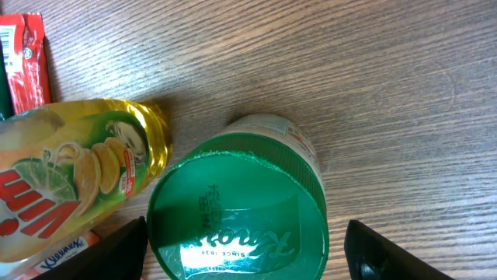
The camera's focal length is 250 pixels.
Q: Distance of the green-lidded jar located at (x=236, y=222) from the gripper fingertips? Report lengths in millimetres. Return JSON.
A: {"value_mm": 13}
